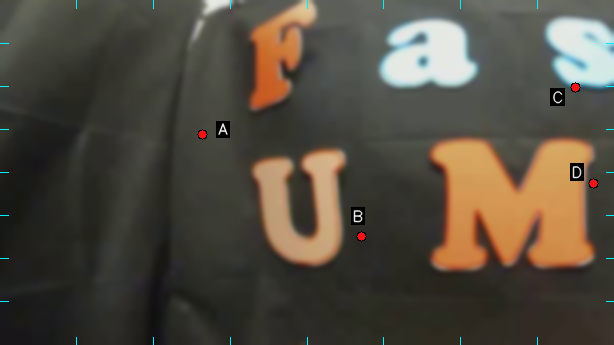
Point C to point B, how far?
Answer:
Around 65.7 cm.
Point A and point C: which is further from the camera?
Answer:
Farther: point A
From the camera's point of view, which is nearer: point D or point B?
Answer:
The nearer one is point D.
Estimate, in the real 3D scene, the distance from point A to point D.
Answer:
Best guess: 109.4 cm.
